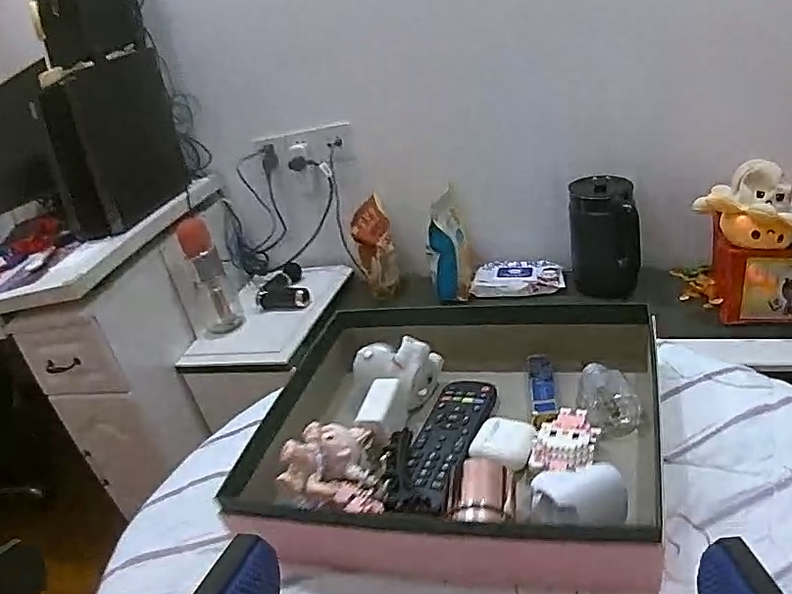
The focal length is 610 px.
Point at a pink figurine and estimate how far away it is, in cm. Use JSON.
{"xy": [325, 464], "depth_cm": 40.4}
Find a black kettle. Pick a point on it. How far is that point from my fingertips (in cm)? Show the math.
Where the fingertips would meet: at (490, 551), depth ≈ 12.9 cm
Black kettle: at (602, 238), depth ≈ 113.1 cm
Forward = object depth - fingertip depth = 113.1 - 12.9 = 100.2 cm
Right of the fingertips ≈ 22.5 cm
Down from the fingertips ≈ -31.8 cm
Distance = √(forward² + right² + down²) = √(100.2² + 22.5² + (-31.8)²) = 107.5 cm
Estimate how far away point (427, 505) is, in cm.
38.0
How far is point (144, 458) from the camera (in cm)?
118.8
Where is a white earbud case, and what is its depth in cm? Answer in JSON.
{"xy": [502, 441], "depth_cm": 41.9}
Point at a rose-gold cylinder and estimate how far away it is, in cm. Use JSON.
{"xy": [484, 493], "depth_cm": 36.0}
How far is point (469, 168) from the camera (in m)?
1.244
